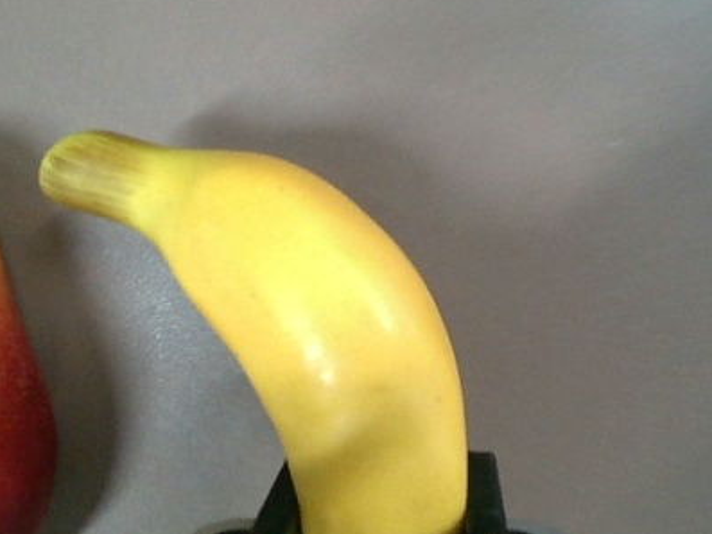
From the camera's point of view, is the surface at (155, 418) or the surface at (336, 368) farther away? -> The surface at (155, 418)
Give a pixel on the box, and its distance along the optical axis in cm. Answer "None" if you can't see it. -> None
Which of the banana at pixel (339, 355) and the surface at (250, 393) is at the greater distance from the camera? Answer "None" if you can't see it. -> The surface at (250, 393)
